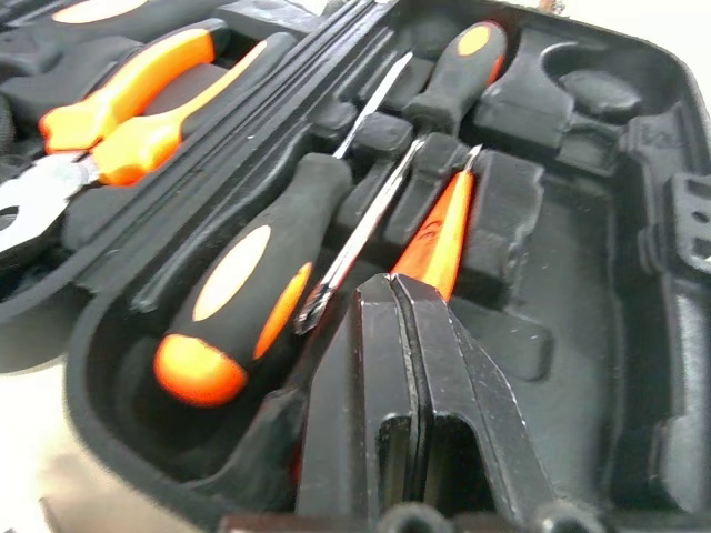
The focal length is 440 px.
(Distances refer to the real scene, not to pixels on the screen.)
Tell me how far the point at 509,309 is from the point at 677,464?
54 mm

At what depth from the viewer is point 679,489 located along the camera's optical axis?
8.7 cm

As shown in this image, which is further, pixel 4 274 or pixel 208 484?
pixel 4 274

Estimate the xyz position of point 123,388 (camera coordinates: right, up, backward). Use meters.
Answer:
(-0.051, -0.026, -0.095)

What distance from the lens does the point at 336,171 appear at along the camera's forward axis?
13.7 centimetres

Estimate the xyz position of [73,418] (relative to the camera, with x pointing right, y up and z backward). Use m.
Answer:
(-0.053, -0.028, -0.081)

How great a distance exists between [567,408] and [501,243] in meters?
0.047

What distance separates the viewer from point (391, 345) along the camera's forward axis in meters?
0.092

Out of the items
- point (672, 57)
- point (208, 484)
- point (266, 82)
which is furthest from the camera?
point (672, 57)

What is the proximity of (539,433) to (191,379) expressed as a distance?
0.082m

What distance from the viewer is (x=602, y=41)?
204 mm

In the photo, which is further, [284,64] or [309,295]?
[284,64]

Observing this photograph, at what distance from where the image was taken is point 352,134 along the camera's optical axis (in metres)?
0.153

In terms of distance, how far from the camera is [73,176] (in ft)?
0.408

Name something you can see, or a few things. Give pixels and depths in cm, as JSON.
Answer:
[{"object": "tool case", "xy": [621, 334], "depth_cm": 12.6}]

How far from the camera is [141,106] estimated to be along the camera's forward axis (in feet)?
0.507

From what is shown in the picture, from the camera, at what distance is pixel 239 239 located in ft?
0.377

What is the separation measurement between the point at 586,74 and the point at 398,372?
18.8 cm
